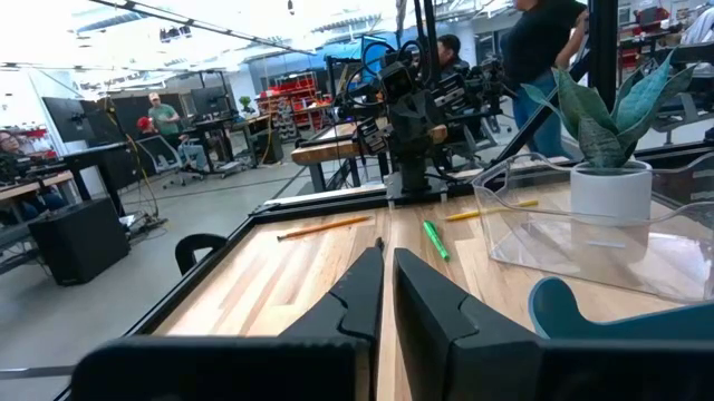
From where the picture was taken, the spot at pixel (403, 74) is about 0.57 m away.
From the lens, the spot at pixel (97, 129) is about 4.17 m away.
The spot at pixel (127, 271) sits 3.14 m from the camera.
